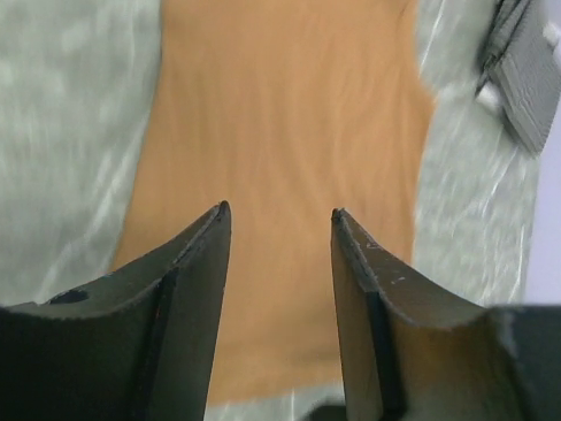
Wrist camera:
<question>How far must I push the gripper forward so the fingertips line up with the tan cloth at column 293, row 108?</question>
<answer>24.9 cm.</answer>
